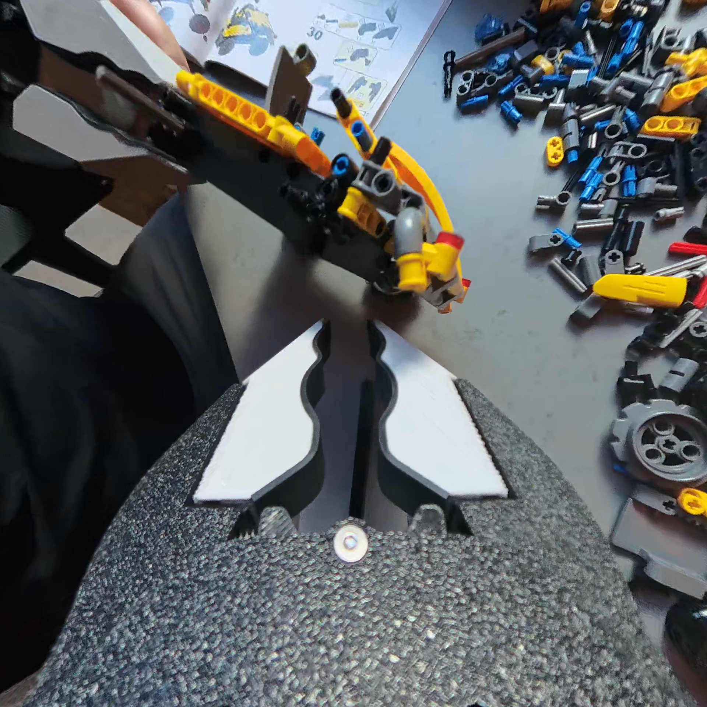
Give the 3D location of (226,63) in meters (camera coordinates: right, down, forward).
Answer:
(-0.101, -0.231, 0.236)

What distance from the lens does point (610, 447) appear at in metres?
0.147

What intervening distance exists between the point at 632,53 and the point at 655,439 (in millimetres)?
204

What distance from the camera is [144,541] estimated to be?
55mm

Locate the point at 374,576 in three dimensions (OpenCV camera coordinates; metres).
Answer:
(0.003, 0.036, 0.048)

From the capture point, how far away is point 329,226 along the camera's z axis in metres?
0.126

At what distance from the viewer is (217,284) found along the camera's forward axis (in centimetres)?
23.6

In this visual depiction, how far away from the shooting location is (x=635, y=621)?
0.047 meters

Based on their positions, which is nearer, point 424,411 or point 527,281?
point 424,411

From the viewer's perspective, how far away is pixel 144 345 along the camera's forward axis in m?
0.331

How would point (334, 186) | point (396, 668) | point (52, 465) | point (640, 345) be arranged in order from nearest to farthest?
1. point (396, 668)
2. point (334, 186)
3. point (640, 345)
4. point (52, 465)

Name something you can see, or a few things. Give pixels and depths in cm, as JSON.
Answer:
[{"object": "grey wheel", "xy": [670, 447], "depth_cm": 13.6}]

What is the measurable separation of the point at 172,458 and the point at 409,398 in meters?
0.064

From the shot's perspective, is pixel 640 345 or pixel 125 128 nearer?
pixel 640 345

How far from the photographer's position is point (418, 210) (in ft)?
0.337

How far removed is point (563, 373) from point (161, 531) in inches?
7.26

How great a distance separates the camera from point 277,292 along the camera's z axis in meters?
0.219

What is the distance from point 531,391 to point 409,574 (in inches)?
5.80
